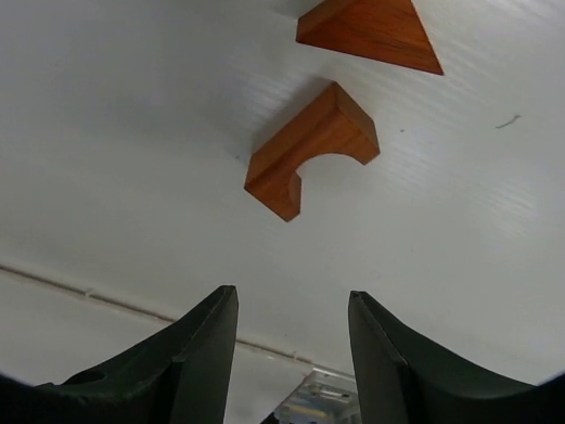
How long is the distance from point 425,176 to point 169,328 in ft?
0.555

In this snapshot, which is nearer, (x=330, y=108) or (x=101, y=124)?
(x=330, y=108)

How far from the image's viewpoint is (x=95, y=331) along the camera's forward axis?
12.81 inches

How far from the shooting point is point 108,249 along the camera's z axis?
27.6 cm

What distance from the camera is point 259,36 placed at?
0.611 ft

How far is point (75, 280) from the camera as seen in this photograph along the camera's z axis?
29.7 cm

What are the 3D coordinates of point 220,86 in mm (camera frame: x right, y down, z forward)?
(-29, -58, 202)

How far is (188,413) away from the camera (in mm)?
77

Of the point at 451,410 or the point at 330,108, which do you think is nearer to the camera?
the point at 451,410

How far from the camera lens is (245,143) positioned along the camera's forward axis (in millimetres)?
220

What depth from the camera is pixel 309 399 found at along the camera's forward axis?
0.338 m

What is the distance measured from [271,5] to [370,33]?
4.7 centimetres

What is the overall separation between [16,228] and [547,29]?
0.303 meters

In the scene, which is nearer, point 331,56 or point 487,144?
point 331,56

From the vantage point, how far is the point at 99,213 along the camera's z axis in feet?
0.841

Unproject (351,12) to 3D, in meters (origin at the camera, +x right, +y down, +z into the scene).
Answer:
(0.024, -0.070, 0.151)

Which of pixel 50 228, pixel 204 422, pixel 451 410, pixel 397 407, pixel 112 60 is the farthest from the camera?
pixel 50 228

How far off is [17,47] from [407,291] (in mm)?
255

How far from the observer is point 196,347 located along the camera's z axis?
8.7 cm

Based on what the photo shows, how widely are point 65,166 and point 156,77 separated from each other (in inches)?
3.10

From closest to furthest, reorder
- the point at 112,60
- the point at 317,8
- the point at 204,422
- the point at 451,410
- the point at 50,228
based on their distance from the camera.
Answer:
the point at 451,410 < the point at 204,422 < the point at 317,8 < the point at 112,60 < the point at 50,228

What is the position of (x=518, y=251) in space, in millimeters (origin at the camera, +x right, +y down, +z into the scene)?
(146, 24, 256)

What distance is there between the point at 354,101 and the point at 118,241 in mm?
168
